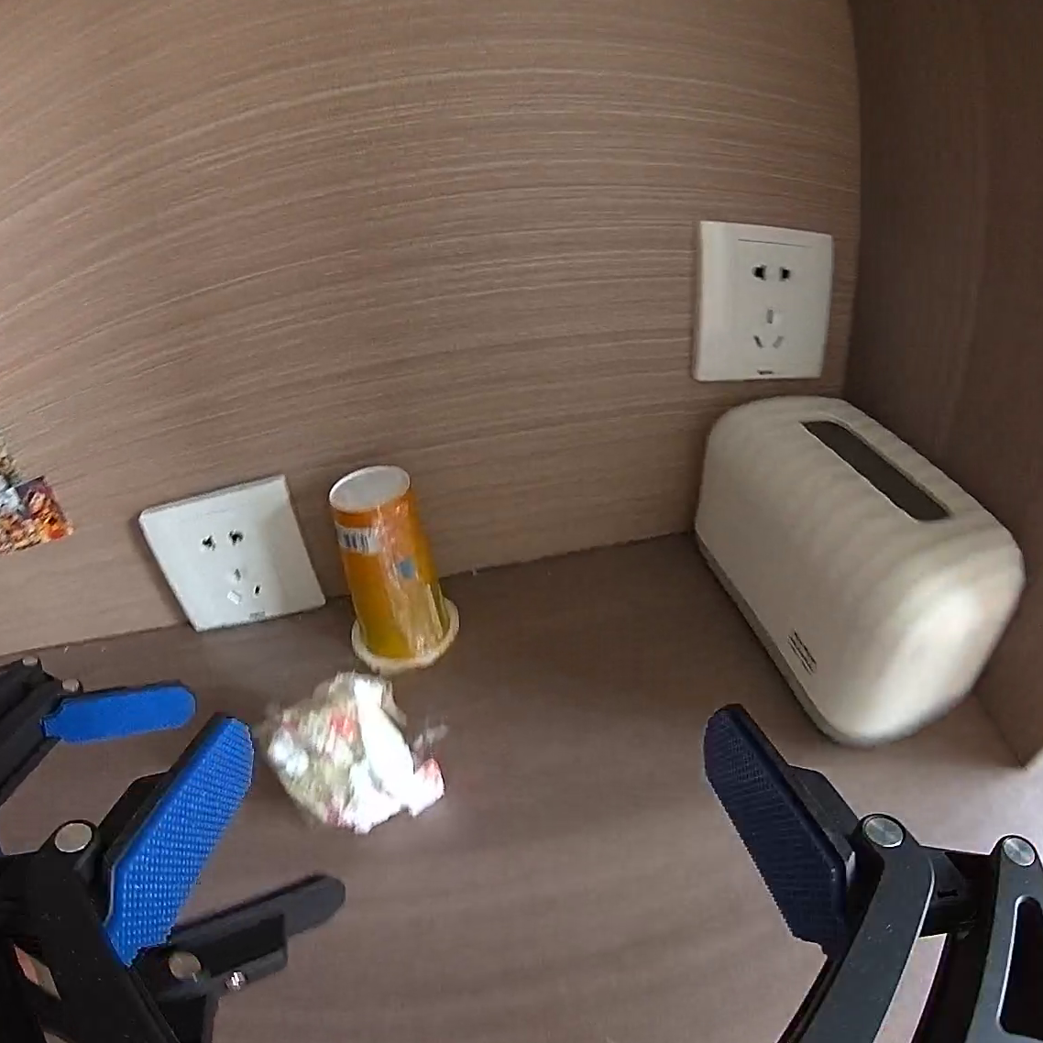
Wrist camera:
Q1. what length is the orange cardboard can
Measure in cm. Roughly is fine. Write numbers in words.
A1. Ten centimetres.

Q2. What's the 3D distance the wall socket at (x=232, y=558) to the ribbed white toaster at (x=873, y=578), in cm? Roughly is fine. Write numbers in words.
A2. Thirty centimetres.

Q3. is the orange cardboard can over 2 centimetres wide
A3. Yes.

